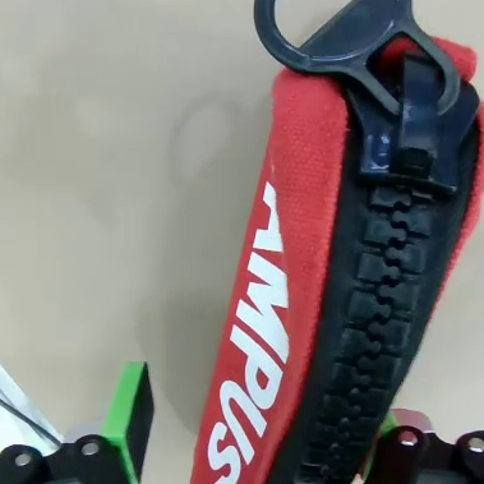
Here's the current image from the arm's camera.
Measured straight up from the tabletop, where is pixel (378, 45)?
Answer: It's 76 millimeters up.
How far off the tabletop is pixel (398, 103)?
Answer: Its height is 82 millimeters.
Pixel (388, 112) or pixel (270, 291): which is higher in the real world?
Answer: Pixel (388, 112) is higher.
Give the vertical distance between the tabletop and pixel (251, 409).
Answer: It's 43 millimeters up.
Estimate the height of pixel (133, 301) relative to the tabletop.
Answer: Its height is 0 millimeters.
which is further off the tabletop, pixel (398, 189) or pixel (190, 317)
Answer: Pixel (398, 189) is higher.
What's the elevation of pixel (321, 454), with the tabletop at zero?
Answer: Its height is 97 millimeters.
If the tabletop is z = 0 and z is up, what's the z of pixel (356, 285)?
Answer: It's 93 millimeters up.
